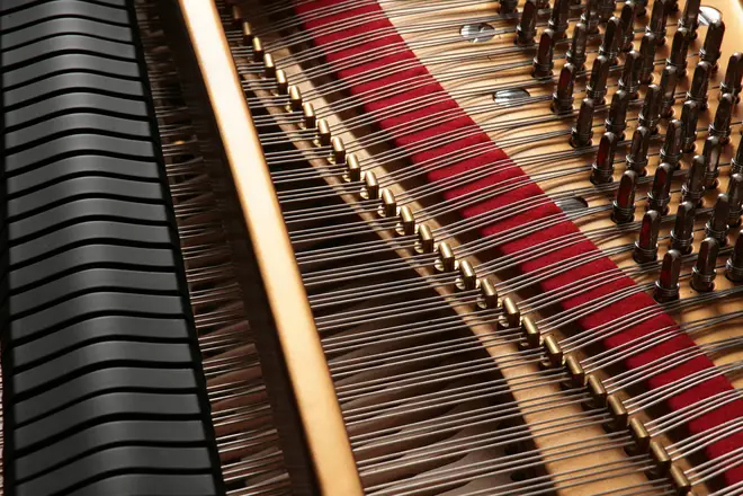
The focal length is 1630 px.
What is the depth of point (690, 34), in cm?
86.1
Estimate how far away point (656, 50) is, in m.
0.872
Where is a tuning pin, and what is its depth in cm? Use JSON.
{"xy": [712, 161], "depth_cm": 79.0}
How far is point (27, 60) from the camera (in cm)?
74.9
